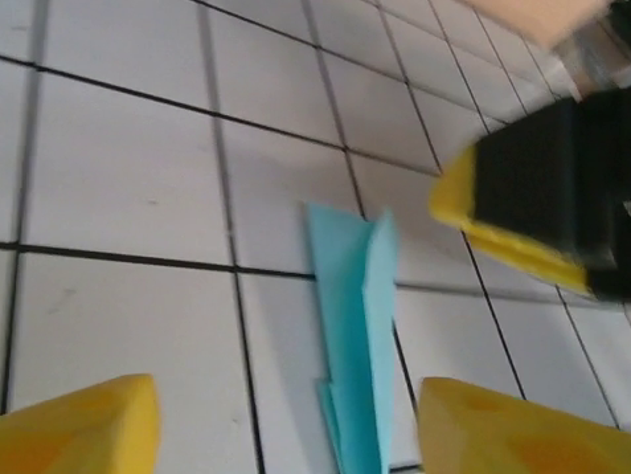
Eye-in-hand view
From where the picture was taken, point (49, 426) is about 7cm away.
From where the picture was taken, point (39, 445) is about 7cm away.
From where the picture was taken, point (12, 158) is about 22cm away.
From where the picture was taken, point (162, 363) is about 22cm away.
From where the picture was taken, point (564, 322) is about 42cm away.
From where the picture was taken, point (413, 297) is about 33cm away.
